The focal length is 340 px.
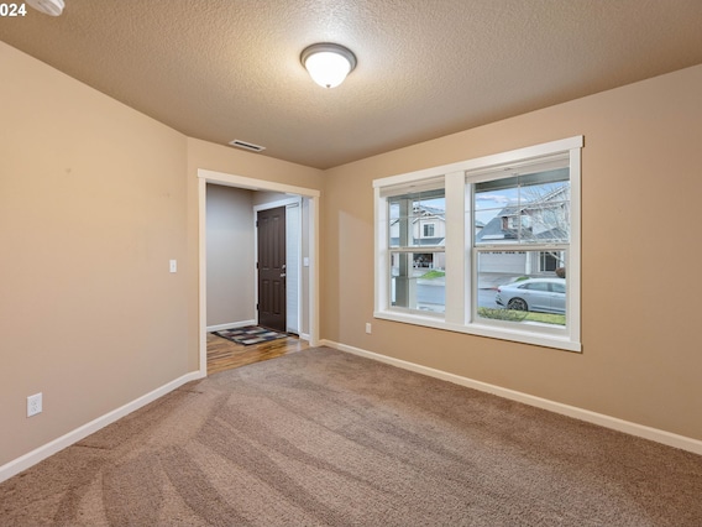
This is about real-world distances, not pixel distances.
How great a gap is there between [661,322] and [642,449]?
0.85 m

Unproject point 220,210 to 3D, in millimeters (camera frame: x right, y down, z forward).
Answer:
(-2233, -910, 6019)

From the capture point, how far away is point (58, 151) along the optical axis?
2.36 m

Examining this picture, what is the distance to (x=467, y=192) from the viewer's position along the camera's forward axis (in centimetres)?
333

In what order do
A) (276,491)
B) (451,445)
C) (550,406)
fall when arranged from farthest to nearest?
(550,406), (451,445), (276,491)

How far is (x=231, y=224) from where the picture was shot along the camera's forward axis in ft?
20.3

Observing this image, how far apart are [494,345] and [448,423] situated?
907 mm

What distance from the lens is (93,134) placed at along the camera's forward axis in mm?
2585

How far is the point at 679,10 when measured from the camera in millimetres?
1635

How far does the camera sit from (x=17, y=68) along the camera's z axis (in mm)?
2108

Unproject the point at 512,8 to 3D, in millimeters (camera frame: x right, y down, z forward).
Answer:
(804, -1266, 1660)

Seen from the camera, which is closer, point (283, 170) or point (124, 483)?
point (124, 483)

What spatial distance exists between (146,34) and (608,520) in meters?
3.45

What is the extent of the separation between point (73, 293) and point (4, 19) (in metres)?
1.59

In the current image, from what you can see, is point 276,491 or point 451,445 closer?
point 276,491

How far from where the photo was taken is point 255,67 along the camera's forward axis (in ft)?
7.37

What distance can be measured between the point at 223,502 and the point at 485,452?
5.16 ft

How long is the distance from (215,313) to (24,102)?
424 cm

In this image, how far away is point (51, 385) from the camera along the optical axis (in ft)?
7.59

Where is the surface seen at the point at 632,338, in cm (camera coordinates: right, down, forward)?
(201, 53, 235)

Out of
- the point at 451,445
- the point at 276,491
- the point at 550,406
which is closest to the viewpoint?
the point at 276,491

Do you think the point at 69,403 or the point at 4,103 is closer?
the point at 4,103

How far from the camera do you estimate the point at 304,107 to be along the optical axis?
2.81 meters
